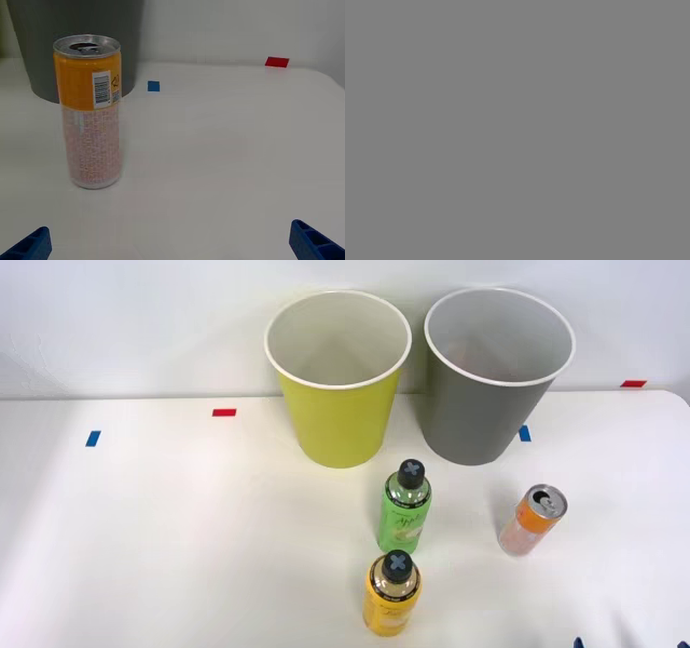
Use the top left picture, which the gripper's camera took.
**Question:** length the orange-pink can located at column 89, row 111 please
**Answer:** 13.9 cm

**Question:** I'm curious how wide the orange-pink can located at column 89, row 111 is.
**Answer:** 4.6 cm

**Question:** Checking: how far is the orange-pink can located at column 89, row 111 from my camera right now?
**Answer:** 26.2 cm

